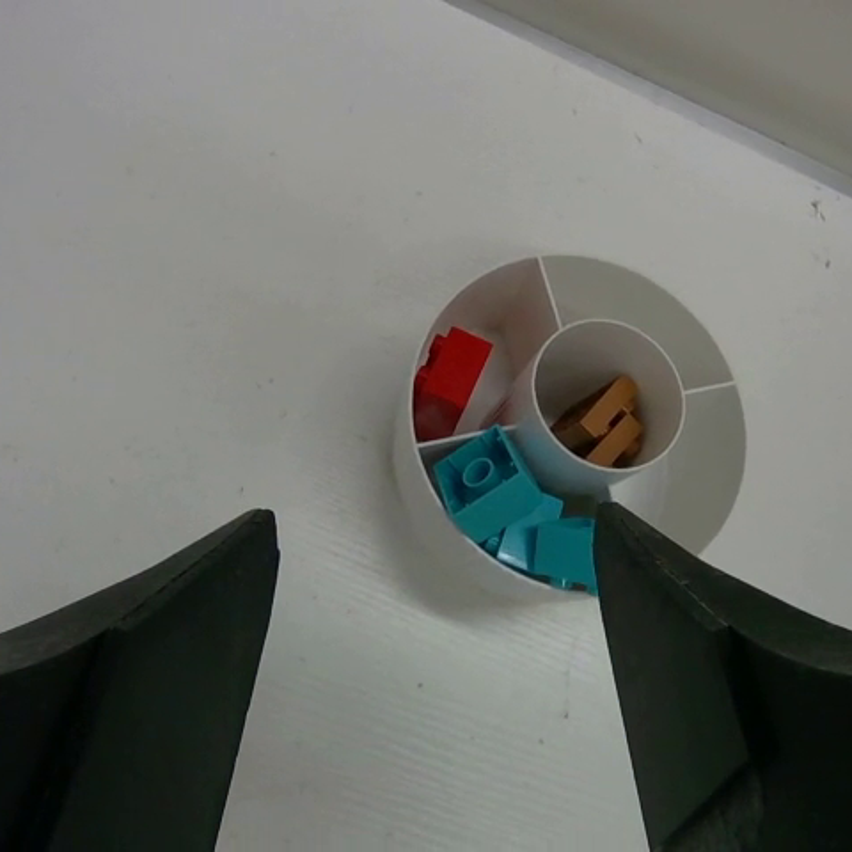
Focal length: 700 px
The scene depth at the red lego is 11 in.
